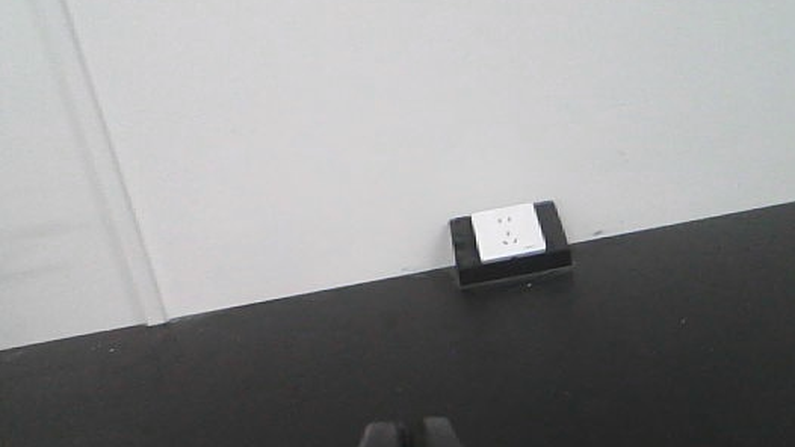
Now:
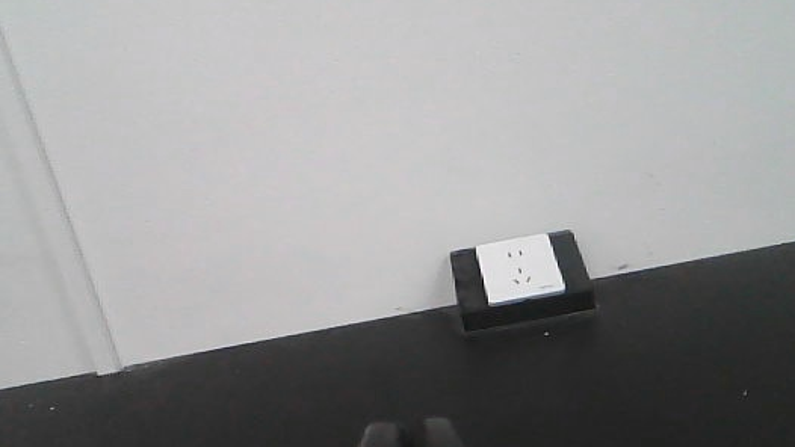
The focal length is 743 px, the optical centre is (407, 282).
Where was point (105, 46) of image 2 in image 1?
[158, 43]
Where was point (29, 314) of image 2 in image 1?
[90, 273]
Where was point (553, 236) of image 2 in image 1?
[538, 205]
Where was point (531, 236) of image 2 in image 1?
[518, 205]
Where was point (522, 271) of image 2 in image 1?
[510, 234]
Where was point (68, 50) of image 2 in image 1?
[128, 47]
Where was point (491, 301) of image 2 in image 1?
[484, 259]
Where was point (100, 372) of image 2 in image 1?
[150, 323]
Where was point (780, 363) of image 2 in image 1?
[717, 300]
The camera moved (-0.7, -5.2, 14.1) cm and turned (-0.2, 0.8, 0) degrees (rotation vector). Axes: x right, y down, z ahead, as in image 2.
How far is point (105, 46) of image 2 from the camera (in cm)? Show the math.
Match in image 1: (158, 43)
Lens distortion: small
Without the rotation = (158, 43) rotated by (0.2, -0.8, 0) degrees = (146, 39)
Disparity in x = 146 - 105 = 41 px
Pixels from centre = 146 - 407 = -261 px
Depth = (focal length × move right - pixels from centre × move ahead) / disparity = (743 × (-0.7) - (-261) × 14.1) / 41 = (-520.1 - (-3680.1)) / 41 = 3160 / 41 = 77.1 cm
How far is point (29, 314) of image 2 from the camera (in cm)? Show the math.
Match in image 1: (90, 273)
Lens distortion: small
Without the rotation = (90, 273) rotated by (0.2, -0.8, 0) degrees = (78, 270)
Disparity in x = 78 - 29 = 49 px
Pixels from centre = 78 - 407 = -329 px
Depth = (focal length × move right - pixels from centre × move ahead) / disparity = (743 × (-0.7) - (-329) × 14.1) / 49 = (-520.1 - (-4638.9)) / 49 = 4118.8 / 49 = 84.1 cm
